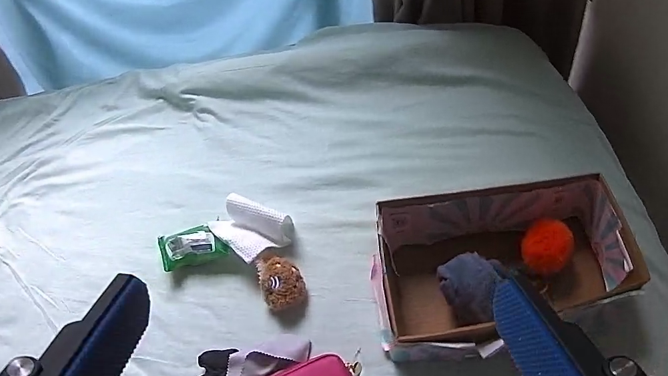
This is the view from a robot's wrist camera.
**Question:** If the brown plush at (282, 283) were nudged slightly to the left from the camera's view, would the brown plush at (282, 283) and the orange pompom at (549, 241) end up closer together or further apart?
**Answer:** Further apart.

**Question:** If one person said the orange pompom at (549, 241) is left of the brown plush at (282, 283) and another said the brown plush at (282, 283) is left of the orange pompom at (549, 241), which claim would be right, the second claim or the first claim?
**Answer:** The second claim.

